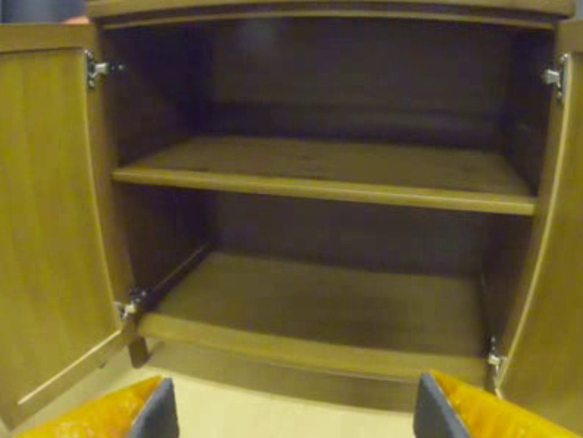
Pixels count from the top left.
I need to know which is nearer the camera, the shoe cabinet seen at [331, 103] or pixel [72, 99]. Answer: Pixel [72, 99].
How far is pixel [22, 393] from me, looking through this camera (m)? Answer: 0.455 metres.
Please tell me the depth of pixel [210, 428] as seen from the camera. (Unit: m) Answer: 0.607 metres.
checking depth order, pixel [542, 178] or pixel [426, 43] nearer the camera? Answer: Pixel [542, 178].
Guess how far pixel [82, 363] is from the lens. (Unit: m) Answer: 0.564 metres.
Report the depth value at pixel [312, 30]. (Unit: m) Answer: 0.761 metres.
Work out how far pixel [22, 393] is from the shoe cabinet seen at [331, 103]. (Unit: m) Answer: 0.702 metres.
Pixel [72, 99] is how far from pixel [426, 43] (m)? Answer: 0.568 metres.
